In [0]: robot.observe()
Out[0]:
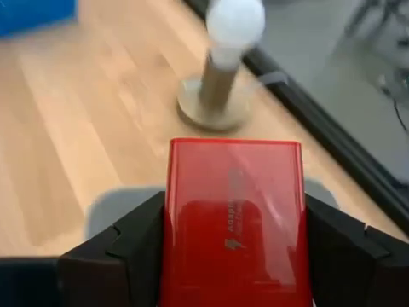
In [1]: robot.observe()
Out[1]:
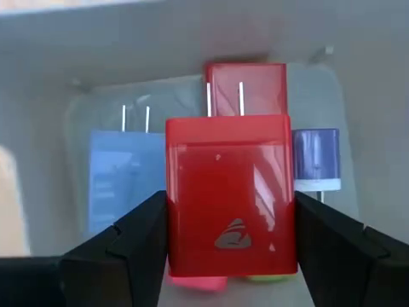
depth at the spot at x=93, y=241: 7 centimeters
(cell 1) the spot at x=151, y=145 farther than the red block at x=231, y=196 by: 6 centimeters
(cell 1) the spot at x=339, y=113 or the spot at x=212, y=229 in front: The spot at x=212, y=229
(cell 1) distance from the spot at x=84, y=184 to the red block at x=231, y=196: 11 centimeters
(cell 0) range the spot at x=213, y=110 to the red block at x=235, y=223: 28 centimeters
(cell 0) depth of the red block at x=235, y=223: 8 centimeters
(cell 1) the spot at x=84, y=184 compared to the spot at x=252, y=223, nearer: The spot at x=252, y=223
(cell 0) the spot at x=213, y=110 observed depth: 35 centimeters
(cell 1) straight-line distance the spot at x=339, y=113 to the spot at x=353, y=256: 14 centimeters
